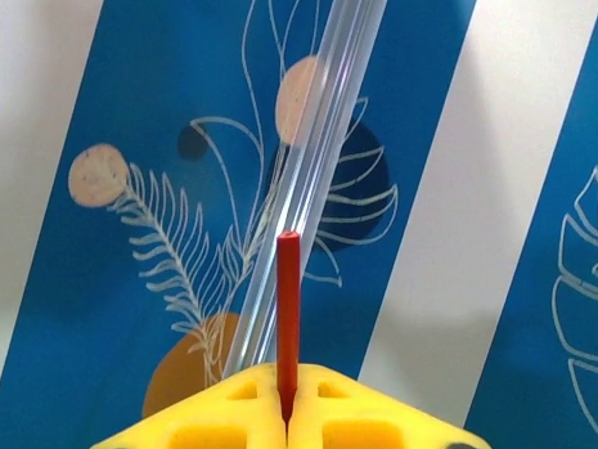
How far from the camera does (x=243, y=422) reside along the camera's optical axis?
0.239ft

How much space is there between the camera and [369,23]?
1.814 ft

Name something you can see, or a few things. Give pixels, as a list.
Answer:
- red cable (287, 309)

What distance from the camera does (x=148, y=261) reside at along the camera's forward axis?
17.62 inches

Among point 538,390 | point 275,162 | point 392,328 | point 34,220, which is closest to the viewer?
point 34,220

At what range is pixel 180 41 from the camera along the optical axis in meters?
0.409

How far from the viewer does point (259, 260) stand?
0.569 m

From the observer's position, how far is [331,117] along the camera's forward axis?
0.558 m

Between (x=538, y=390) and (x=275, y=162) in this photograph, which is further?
(x=275, y=162)

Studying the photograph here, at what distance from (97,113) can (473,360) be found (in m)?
0.384

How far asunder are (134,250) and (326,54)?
29.6cm

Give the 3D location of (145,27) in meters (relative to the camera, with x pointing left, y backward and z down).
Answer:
(0.119, -0.381, -0.152)

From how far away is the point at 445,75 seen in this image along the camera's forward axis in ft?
1.674

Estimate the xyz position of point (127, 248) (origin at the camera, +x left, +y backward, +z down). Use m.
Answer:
(0.146, -0.426, 0.021)

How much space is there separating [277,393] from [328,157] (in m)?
0.495

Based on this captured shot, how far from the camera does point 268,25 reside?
481mm

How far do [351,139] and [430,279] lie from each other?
17.4 centimetres

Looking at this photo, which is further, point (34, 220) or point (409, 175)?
point (409, 175)
